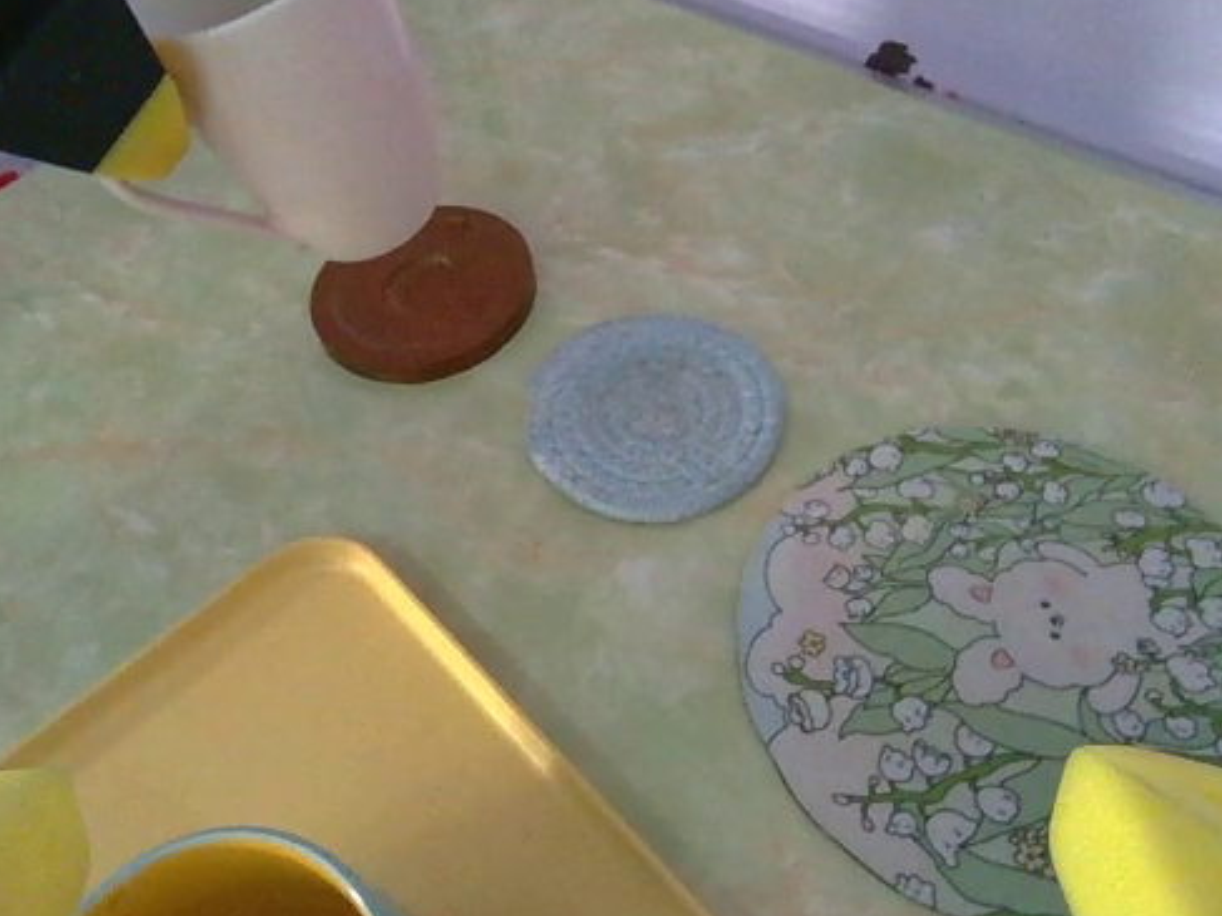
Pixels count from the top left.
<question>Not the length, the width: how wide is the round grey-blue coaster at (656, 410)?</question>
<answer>10.3 cm.</answer>
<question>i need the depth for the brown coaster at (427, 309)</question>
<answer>45.4 cm.</answer>
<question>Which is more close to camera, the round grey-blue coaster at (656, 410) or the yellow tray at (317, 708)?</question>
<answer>The yellow tray.</answer>
